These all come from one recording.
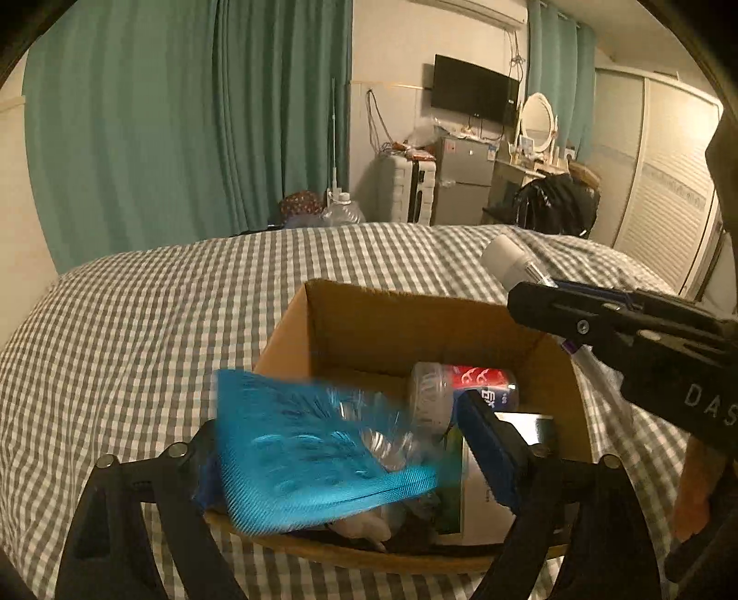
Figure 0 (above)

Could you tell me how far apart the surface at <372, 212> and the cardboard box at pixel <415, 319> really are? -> around 197.6cm
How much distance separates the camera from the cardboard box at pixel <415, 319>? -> around 22.4cm
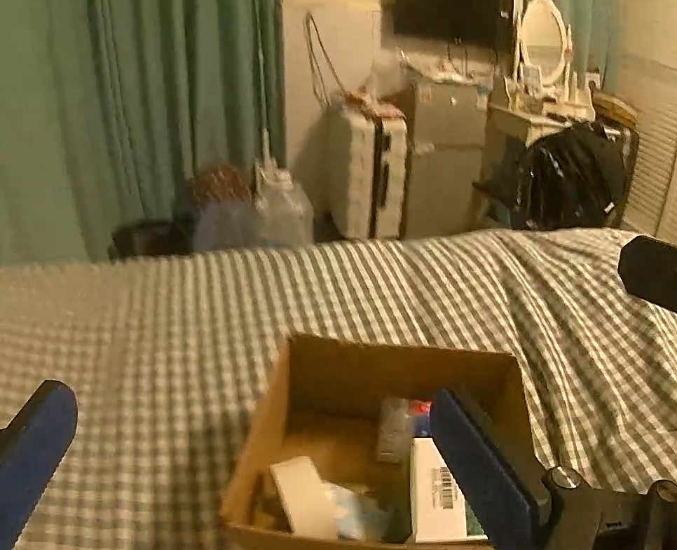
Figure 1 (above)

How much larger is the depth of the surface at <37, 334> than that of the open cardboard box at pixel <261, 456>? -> around 12.8cm
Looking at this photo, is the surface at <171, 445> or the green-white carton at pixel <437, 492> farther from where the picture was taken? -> the surface at <171, 445>
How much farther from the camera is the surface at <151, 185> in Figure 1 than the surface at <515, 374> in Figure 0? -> 182.5cm
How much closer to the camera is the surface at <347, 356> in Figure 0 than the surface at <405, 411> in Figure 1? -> 9.7cm
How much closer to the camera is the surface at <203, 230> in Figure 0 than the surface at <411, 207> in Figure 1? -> 55.9cm
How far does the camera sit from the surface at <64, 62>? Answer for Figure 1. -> around 125.9cm
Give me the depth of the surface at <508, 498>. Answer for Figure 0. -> around 6.3cm
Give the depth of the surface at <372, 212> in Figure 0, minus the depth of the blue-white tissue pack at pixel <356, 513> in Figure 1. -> 174.1cm
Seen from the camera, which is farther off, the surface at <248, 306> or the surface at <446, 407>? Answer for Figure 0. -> the surface at <248, 306>
